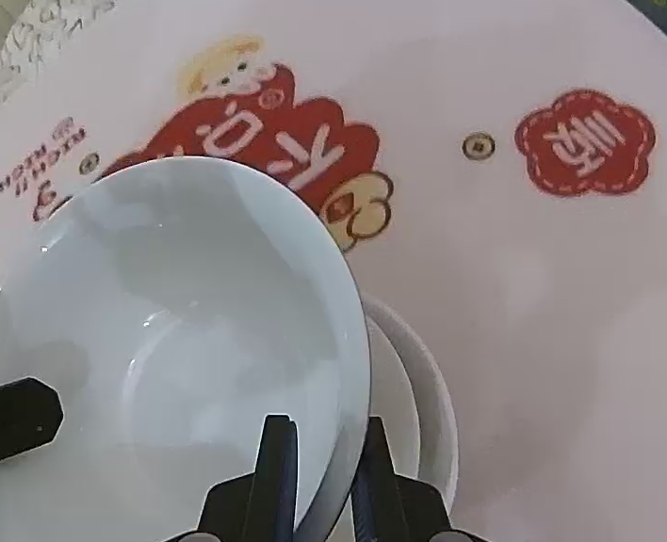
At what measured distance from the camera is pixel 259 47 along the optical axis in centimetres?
38.3

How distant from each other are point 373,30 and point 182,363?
27.9 centimetres

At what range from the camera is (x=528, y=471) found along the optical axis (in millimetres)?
208

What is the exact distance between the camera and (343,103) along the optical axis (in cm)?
33.2

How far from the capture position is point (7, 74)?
1.364 metres

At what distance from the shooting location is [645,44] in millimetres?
290

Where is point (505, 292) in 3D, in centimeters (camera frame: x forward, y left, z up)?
(24.7, -7.5, -0.9)

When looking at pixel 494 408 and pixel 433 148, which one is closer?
pixel 494 408

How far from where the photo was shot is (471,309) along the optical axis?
24.8cm

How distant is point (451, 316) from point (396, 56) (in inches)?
6.95

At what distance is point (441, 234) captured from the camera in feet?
0.888

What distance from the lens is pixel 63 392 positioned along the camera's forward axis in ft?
0.499

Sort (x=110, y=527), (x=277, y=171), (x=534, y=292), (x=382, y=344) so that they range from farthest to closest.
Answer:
(x=277, y=171), (x=534, y=292), (x=382, y=344), (x=110, y=527)

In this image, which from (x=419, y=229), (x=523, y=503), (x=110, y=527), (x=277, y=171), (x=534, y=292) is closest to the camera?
(x=110, y=527)

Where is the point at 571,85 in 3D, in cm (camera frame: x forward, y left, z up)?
(29.1, -13.1, 10.2)

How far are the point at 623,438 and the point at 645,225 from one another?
0.099 metres

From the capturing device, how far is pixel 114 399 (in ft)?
0.515

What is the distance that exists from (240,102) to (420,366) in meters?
0.252

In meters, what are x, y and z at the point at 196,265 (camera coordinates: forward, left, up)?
(0.150, 0.036, 0.002)

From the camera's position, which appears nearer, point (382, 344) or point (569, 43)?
point (382, 344)

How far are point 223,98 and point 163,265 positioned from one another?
24.2 cm

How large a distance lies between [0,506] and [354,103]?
27.6 cm

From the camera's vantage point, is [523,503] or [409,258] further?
[409,258]
